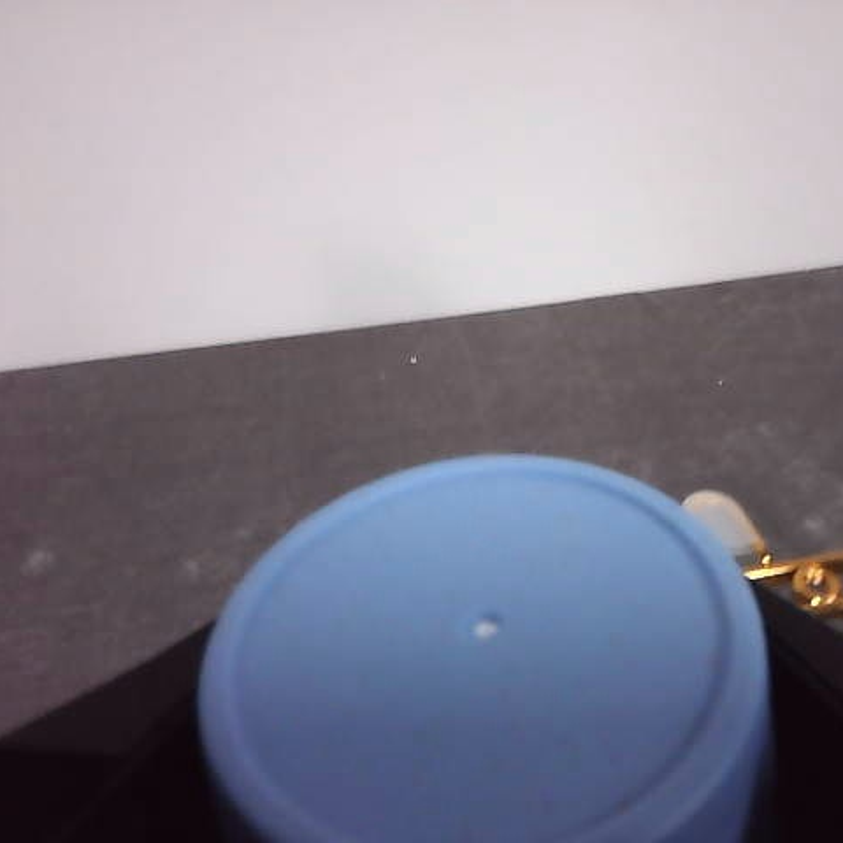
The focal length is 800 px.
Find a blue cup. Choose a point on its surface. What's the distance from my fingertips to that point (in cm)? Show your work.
Where the fingertips would meet: at (509, 583), depth ≈ 13.3 cm
Blue cup: at (499, 648), depth ≈ 8.3 cm
Forward = object depth - fingertip depth = 8.3 - 13.3 = -5.0 cm
Right of the fingertips ≈ -0.1 cm
Down from the fingertips ≈ -0.3 cm
Total distance = √(forward² + right² + down²) = √((-5.0)² + (-0.1)² + (-0.3)²) = 5.0 cm
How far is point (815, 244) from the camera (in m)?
0.672
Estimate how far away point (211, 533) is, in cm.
44.4
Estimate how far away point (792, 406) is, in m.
0.531
